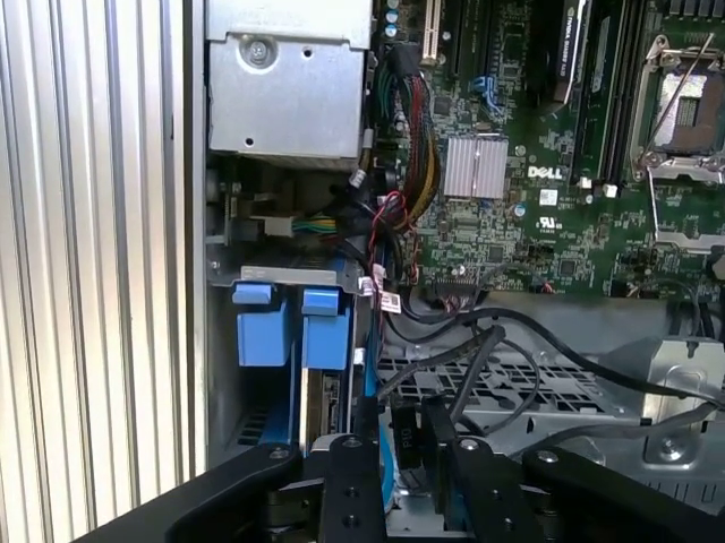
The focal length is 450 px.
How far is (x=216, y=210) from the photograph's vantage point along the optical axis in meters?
0.213

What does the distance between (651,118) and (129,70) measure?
390 millimetres

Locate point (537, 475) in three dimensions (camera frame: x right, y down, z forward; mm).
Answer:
(41, 46, 104)

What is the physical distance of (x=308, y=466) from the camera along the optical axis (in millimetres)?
111

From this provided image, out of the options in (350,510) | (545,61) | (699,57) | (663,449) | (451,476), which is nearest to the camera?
(350,510)

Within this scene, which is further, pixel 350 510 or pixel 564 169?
pixel 564 169

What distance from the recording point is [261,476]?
10.0 centimetres

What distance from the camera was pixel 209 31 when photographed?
0.579 ft

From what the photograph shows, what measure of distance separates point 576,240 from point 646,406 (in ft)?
0.422

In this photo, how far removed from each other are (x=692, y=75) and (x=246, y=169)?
12.89 inches

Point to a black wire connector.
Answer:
(406, 436)

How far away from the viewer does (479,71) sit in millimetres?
319

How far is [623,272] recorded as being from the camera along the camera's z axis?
353 millimetres

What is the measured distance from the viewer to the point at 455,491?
0.324 ft

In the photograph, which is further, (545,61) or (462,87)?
(462,87)

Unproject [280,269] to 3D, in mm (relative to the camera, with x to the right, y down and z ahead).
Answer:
(-37, -4, 207)

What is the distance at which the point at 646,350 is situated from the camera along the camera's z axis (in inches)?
11.33

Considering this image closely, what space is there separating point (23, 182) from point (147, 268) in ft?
0.367
